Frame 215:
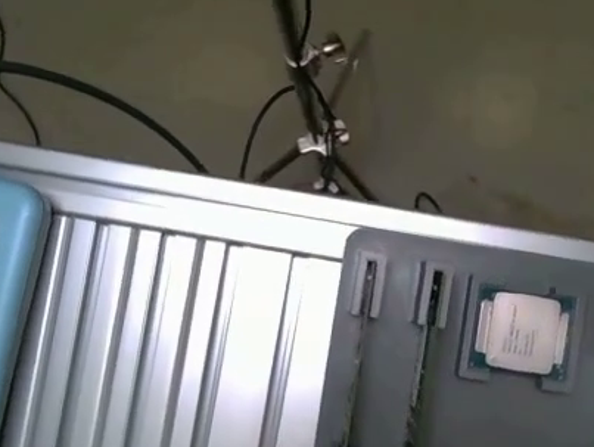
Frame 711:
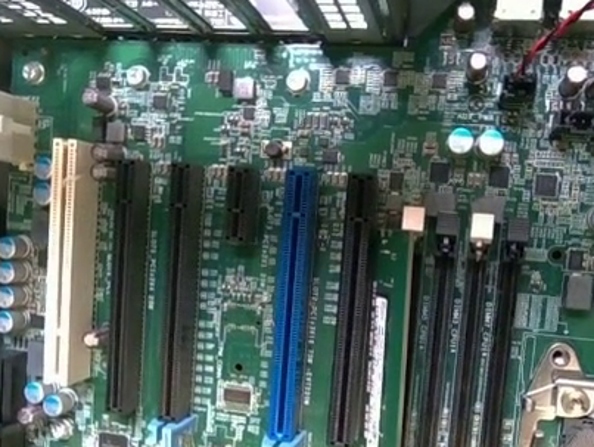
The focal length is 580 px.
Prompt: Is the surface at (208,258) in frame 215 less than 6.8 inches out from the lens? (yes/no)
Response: No

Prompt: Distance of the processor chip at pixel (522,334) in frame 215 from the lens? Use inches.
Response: 11.9 inches

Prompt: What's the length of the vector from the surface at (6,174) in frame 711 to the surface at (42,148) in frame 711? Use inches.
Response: 0.7 inches

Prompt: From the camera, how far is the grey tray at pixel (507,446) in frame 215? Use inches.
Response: 12.1 inches

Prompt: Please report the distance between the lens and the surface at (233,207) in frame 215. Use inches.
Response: 13.8 inches

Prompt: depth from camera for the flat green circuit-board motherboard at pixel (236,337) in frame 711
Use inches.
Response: 8.1 inches

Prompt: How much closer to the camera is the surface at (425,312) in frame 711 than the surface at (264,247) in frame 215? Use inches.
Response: 6.3 inches

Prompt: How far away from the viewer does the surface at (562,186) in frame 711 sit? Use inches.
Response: 7.1 inches

